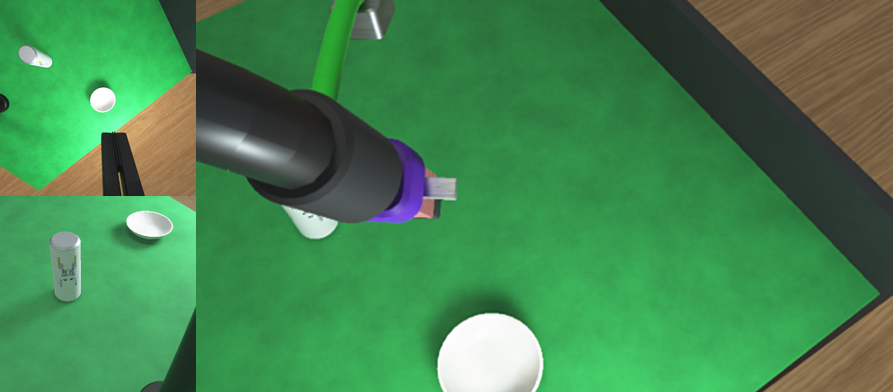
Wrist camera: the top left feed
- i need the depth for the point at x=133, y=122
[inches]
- 51.1 inches
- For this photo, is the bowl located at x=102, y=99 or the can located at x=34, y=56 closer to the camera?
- the can
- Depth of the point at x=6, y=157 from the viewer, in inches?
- 19.2 inches
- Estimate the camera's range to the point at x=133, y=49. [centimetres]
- 43.6 centimetres
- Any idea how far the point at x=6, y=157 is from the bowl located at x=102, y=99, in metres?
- 0.583 metres
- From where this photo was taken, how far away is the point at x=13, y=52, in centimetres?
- 38.7 centimetres
